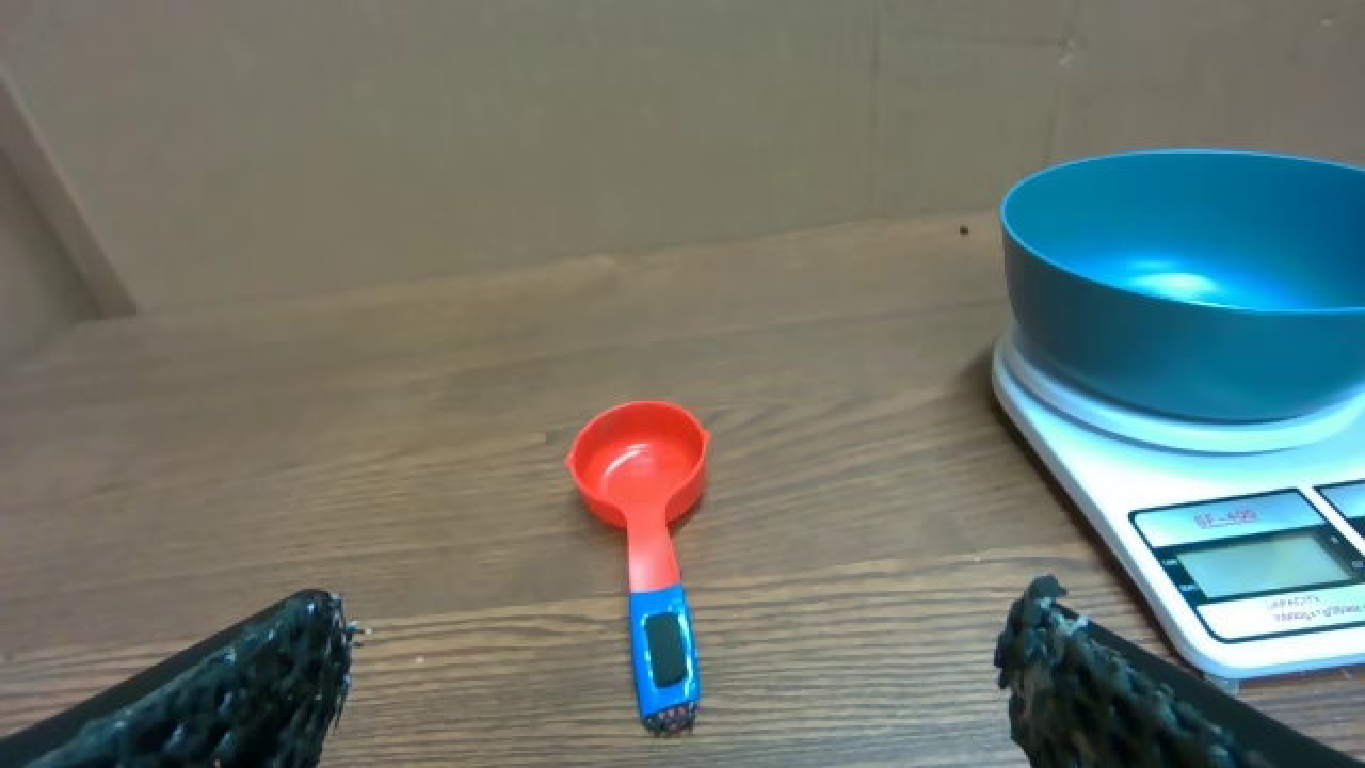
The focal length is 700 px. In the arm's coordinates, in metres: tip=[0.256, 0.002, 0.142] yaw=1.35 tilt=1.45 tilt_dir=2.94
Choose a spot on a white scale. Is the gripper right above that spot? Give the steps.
White scale: pixel (1221, 502)
Going straight down, the gripper lands: below the picture
Error right in the picture ≈ 0.195 m
Error up in the picture ≈ 0.137 m
Picture right, in the arm's axes = (cos(yaw), sin(yaw)) = (cos(1.35), sin(1.35)) = (0.219, 0.976)
Picture up, in the arm's axes = (-sin(yaw), cos(yaw)) = (-0.976, 0.219)
Move = error right × picture right + error up × picture up = 0.195 × (0.219, 0.976) + 0.137 × (-0.976, 0.219) = (-0.091, 0.220) m
New position = tip + move = (0.256, 0.002) + (-0.091, 0.220) = (0.165, 0.222) m
Distance to move = √((-0.091)² + 0.220²) = 0.238 m
Lined up (within 0.02 m)? 0.238 ≥ 0.02, so no
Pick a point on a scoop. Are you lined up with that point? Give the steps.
Scoop: pixel (636, 457)
Going straight down, the gripper lands: below the picture
Error right in the picture ≈ -0.039 m
Error up in the picture ≈ 0.204 m
Picture right, in the arm's axes = (cos(yaw), sin(yaw)) = (cos(1.35), sin(1.35)) = (0.219, 0.976)
Picture up, in the arm's axes = (-sin(yaw), cos(yaw)) = (-0.976, 0.219)
Move = error right × picture right + error up × picture up = -0.039 × (0.219, 0.976) + 0.204 × (-0.976, 0.219) = (-0.208, 0.007) m
New position = tip + move = (0.256, 0.002) + (-0.208, 0.007) = (0.048, 0.009) m
Distance to move = √((-0.208)² + 0.007²) = 0.208 m
Lined up (within 0.02 m)? 0.208 ≥ 0.02, so no
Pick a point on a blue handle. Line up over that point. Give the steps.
Blue handle: pixel (662, 615)
Going straight down, the gripper lands: below the picture
Error right in the picture ≈ -0.023 m
Error up in the picture ≈ 0.108 m
Picture right, in the arm's axes = (cos(yaw), sin(yaw)) = (cos(1.35), sin(1.35)) = (0.219, 0.976)
Picture up, in the arm's axes = (-sin(yaw), cos(yaw)) = (-0.976, 0.219)
Move = error right × picture right + error up × picture up = -0.023 × (0.219, 0.976) + 0.108 × (-0.976, 0.219) = (-0.110, 0.001) m
New position = tip + move = (0.256, 0.002) + (-0.110, 0.001) = (0.146, 0.003) m
Distance to move = √((-0.110)² + 0.001²) = 0.110 m
Lined up already (within 0.02 m)? 0.110 ≥ 0.02, so no
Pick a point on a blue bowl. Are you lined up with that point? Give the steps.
Blue bowl: pixel (1186, 248)
Going straight down, the gripper lands: below the picture
Error right in the picture ≈ 0.252 m
Error up in the picture ≈ 0.279 m
Picture right, in the arm's axes = (cos(yaw), sin(yaw)) = (cos(1.35), sin(1.35)) = (0.219, 0.976)
Picture up, in the arm's axes = (-sin(yaw), cos(yaw)) = (-0.976, 0.219)
Move = error right × picture right + error up × picture up = 0.252 × (0.219, 0.976) + 0.279 × (-0.976, 0.219) = (-0.217, 0.307) m
New position = tip + move = (0.256, 0.002) + (-0.217, 0.307) = (0.039, 0.309) m
Distance to move = √((-0.217)² + 0.307²) = 0.376 m
Lined up (within 0.02 m)? 0.376 ≥ 0.02, so no
